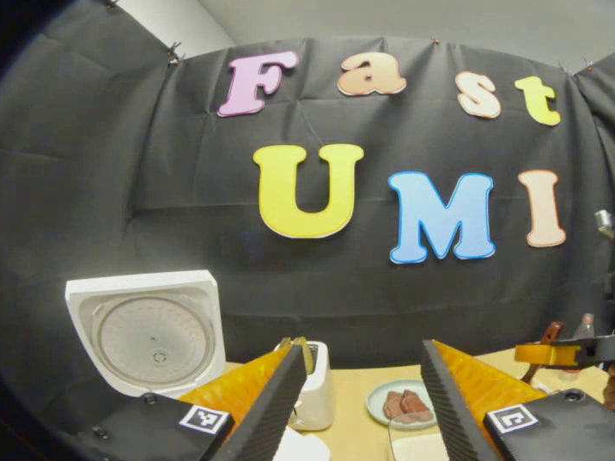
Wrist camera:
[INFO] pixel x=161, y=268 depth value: 35.8 in
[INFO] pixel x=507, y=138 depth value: 29.3 in
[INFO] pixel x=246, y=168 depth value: 36.0 in
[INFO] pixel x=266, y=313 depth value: 34.8 in
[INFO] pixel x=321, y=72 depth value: 35.9 in
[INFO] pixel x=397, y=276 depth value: 32.6 in
